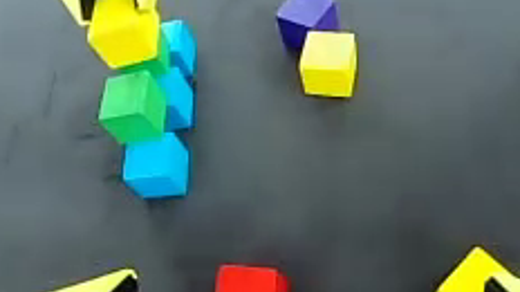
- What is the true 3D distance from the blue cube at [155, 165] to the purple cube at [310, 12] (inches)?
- about 6 inches
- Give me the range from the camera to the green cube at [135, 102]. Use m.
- about 0.25 meters
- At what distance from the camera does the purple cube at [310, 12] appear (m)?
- about 0.31 meters
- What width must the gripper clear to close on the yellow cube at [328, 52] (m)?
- about 0.03 meters
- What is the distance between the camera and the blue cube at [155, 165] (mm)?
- about 266 millimeters
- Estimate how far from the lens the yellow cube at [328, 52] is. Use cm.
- about 29 centimeters
